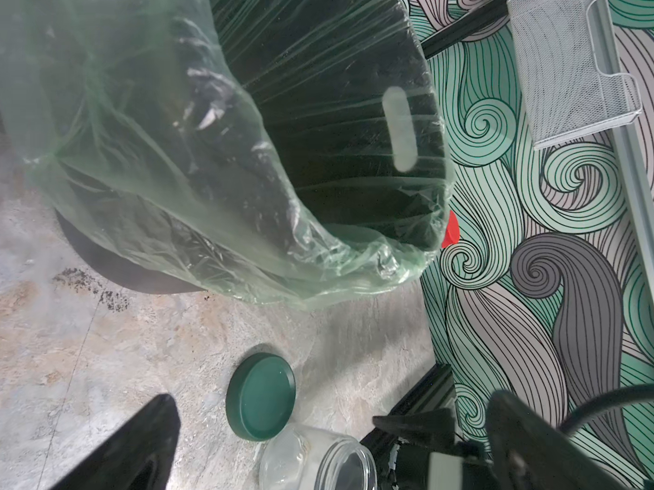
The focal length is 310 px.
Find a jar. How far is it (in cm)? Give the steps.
Position in the image: (305, 450)
Edge pixels: (261, 460), (373, 460)
Span in pixels = 373 - 261 = 112 px
Real span ~ 12.3 cm
Depth = focal length * real span / span in pixels = 310 * 12.3 / 112 = 34.0 cm
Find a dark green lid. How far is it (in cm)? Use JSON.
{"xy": [262, 383], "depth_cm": 34.3}
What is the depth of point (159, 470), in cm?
8.3
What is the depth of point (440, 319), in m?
0.797
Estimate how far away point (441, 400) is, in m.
0.674
